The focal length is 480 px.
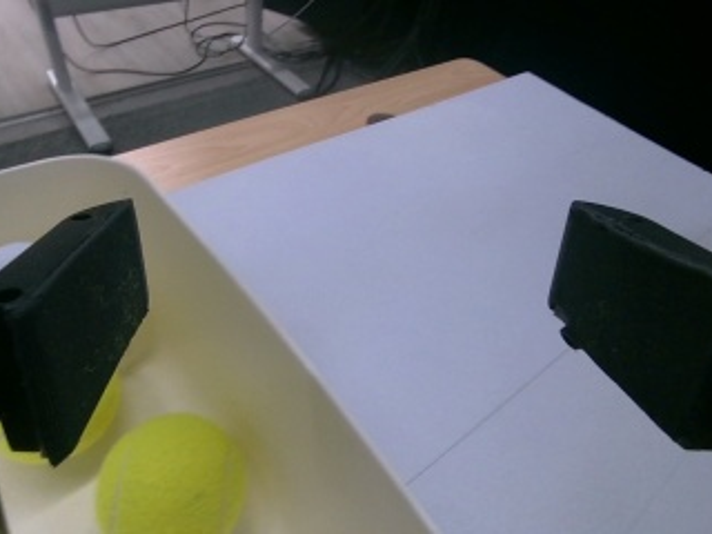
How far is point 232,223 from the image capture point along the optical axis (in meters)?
0.397

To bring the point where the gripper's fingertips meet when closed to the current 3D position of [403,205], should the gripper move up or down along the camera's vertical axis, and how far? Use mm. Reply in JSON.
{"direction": "up", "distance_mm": 52}

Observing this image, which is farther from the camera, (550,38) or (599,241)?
(550,38)

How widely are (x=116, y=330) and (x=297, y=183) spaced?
37.6 centimetres

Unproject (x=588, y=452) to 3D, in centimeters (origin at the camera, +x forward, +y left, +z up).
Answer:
(31.6, -14.6, -11.8)

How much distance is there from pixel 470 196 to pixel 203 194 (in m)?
0.253

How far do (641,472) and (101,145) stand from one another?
60.79 inches

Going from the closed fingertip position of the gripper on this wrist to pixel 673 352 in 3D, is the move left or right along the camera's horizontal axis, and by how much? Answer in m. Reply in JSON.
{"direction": "right", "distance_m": 0.050}

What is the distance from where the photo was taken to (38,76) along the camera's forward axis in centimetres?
168.3

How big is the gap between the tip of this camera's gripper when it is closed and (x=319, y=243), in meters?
0.292

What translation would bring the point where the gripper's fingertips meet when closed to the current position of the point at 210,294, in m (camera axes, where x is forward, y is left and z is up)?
(0.088, 0.056, -0.016)

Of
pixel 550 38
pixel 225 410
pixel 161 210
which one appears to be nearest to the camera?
pixel 161 210

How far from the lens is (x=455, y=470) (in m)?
0.290

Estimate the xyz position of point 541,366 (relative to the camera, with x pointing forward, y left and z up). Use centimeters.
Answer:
(35.6, -13.2, -7.1)

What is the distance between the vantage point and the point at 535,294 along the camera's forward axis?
404mm

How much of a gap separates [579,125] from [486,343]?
0.392 meters

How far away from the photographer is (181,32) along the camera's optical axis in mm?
2101

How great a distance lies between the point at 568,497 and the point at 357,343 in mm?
156

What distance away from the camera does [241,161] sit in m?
0.491

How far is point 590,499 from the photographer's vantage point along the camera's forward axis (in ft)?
0.968

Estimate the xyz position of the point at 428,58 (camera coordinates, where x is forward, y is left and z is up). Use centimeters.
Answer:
(161.9, -23.6, 68.9)

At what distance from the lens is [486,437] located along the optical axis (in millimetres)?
309

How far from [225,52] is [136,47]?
36.7 centimetres

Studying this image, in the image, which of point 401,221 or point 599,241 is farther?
point 401,221

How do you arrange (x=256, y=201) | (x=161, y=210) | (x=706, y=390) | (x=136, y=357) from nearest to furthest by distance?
(x=706, y=390)
(x=161, y=210)
(x=136, y=357)
(x=256, y=201)

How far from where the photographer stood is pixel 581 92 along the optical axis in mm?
1353

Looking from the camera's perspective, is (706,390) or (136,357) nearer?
(706,390)
